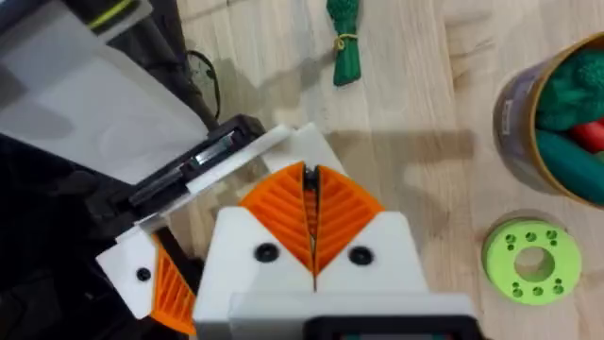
Comparing the bucket seen at column 528, row 104 with the holder seen at column 236, row 155, the object at greater depth is the bucket.
Comparing point column 553, row 226 and point column 137, row 206, the smaller distance from the camera belongs to point column 137, row 206.
From the viewpoint of this photo, point column 483, row 102 is 36.0 cm away.
Relative to the camera, point column 587, row 105 sits at a depth of 27.2 cm.
The depth of point column 23, row 90 is 13.4 cm.
The scene depth at point column 154, row 127 is 18.1 cm.
Point column 145, row 32 lies at roughly 22.0 cm from the camera.
